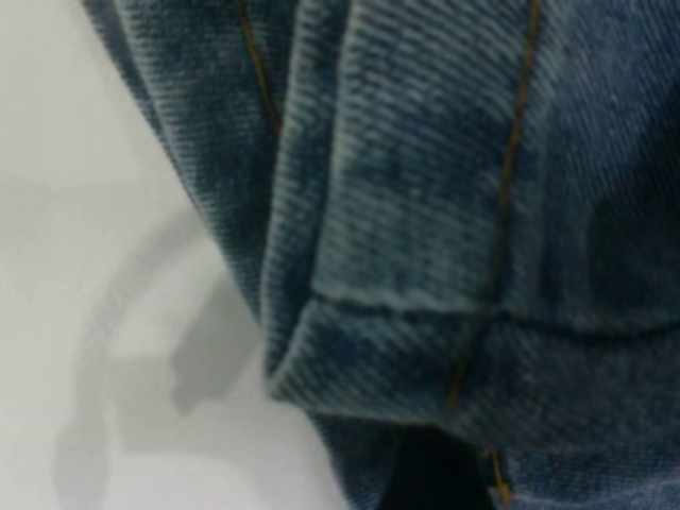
distance from the point at <483, 258> to the point at <415, 442>? In cm, please.
about 3.0 centimeters

What distance is the point at <427, 180> from the camera at? In cm, please.
about 8.9 centimeters

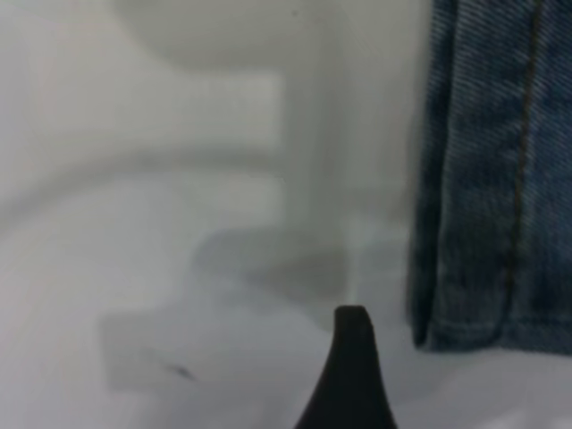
distance from the point at <514, 274> to the point at <559, 133>? In cm, please.
about 3.3 centimeters

What distance is the point at <549, 225> from the camera at? In cm, please.
about 12.4 centimeters

